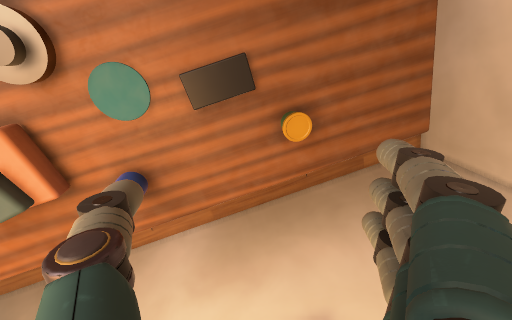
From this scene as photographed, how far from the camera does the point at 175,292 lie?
1.194 metres

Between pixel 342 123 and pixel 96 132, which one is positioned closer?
pixel 96 132

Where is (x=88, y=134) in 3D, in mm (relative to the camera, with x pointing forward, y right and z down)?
(451, -349, -53)

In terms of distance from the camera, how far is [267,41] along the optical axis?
0.431 metres

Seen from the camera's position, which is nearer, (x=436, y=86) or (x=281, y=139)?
(x=281, y=139)

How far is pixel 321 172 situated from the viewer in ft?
5.269

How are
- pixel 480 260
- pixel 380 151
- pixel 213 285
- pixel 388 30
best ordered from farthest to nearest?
pixel 213 285, pixel 388 30, pixel 380 151, pixel 480 260

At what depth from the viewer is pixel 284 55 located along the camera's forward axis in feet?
1.464

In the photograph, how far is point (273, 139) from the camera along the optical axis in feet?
1.705

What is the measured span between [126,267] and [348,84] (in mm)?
521

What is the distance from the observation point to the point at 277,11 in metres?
0.412

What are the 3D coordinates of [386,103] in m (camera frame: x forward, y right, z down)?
(0.526, 0.317, -0.137)

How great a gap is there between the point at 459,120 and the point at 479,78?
261 mm

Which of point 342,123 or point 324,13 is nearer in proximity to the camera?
point 324,13

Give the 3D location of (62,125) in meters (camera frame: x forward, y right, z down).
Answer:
(0.437, -0.390, -0.070)

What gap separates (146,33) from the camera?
39.5 cm

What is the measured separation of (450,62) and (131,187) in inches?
66.71

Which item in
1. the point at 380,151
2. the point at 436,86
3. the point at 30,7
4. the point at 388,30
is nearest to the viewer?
the point at 380,151

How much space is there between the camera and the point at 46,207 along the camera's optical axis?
502mm

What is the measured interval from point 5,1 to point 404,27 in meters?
0.728

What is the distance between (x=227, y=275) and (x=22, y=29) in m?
1.213

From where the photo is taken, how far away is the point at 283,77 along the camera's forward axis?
18.27 inches

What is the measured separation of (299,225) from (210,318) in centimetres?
67.7
